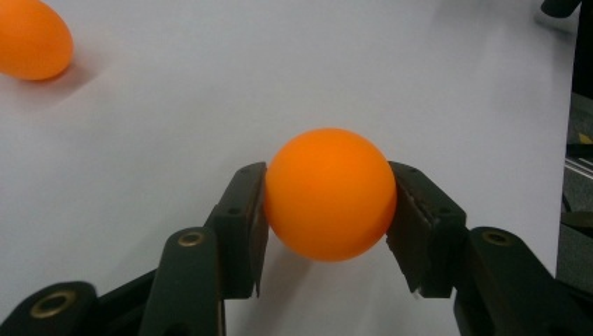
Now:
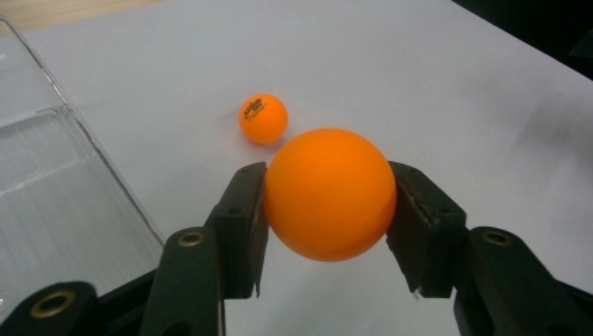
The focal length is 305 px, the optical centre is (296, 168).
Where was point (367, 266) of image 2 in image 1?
hidden
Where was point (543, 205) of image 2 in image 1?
[476, 84]
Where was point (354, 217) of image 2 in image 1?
moved
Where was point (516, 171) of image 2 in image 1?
[438, 51]
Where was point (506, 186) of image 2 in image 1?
[428, 71]
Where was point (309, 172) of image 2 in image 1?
moved
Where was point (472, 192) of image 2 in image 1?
[382, 87]
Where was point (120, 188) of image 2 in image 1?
out of view
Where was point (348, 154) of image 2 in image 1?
moved
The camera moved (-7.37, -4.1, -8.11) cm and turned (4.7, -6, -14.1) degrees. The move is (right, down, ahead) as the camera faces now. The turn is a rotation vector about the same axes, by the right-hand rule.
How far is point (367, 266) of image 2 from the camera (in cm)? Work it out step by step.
In image 1: hidden, so can't triangulate
Depth by eye: about 21.7 cm
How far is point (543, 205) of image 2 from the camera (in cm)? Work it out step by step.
In image 1: (476, 84)
Lens distortion: small
Without the rotation = (476, 84) rotated by (-4.7, 6, 14.1) degrees = (532, 158)
Shift in y = 158 - 205 = -47 px
Pixels from centre = 158 - 168 = -10 px
Depth = (focal length * move down - pixels from centre * move ahead) / shift = (305 * (-4.1) - (-10) * (-8.11)) / (-47) = (-1250.5 - 81.1) / (-47) = -1331.6 / (-47) = 28.3 cm
